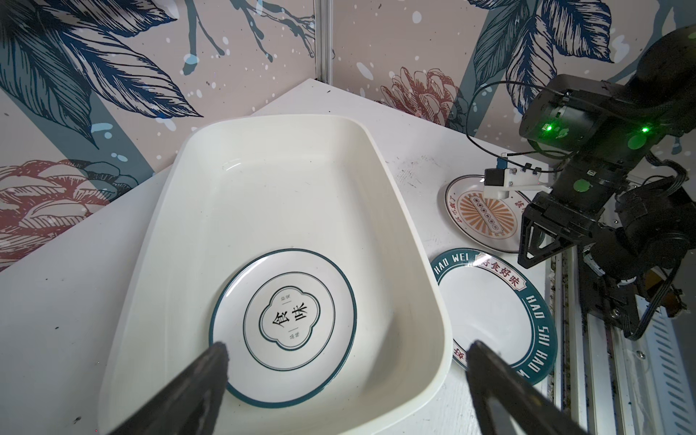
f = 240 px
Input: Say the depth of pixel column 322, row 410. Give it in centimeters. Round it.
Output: Estimated at 27 centimeters.
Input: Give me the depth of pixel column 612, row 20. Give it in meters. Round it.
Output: Close to 0.44 meters.
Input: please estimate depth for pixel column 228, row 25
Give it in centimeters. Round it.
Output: Approximately 51 centimeters.
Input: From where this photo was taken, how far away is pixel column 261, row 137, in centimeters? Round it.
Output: Roughly 48 centimeters.
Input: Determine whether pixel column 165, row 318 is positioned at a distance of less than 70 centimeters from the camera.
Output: Yes.
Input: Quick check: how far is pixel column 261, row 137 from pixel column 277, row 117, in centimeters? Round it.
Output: I get 5 centimeters.
